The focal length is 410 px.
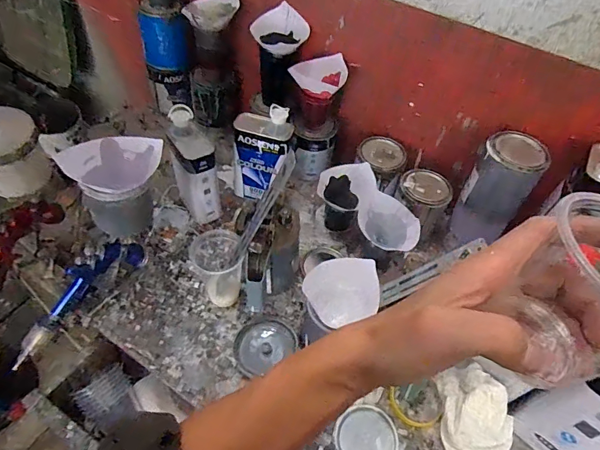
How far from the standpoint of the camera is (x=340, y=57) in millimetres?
814

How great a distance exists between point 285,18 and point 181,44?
0.891 feet

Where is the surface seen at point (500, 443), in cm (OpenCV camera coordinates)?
(30.7, 33.4, 61.3)

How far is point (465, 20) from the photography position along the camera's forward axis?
66.3 centimetres

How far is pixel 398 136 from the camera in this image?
878mm

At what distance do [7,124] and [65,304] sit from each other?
294mm

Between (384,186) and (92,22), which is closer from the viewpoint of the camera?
(384,186)

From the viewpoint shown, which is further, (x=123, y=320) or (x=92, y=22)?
(x=92, y=22)

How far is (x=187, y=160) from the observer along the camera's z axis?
0.724 m

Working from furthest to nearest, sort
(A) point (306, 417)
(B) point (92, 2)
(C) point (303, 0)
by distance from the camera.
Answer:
(B) point (92, 2) > (C) point (303, 0) > (A) point (306, 417)

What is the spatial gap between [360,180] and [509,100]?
305 millimetres

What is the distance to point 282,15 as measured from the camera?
32.19 inches

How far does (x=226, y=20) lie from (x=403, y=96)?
0.402 metres

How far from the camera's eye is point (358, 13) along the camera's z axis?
0.756 meters

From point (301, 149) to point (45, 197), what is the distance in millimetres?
482

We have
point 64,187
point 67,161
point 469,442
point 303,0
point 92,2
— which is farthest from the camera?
point 92,2

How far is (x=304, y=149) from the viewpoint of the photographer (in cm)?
87.2

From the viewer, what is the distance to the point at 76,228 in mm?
800

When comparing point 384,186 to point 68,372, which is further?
point 384,186

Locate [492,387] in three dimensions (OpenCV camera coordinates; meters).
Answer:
(0.297, 0.249, 0.616)

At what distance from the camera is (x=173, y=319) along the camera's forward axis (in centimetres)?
71.2

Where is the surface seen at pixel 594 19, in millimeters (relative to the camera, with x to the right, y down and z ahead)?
(421, -293, 567)

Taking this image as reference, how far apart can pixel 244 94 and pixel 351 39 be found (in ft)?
1.067
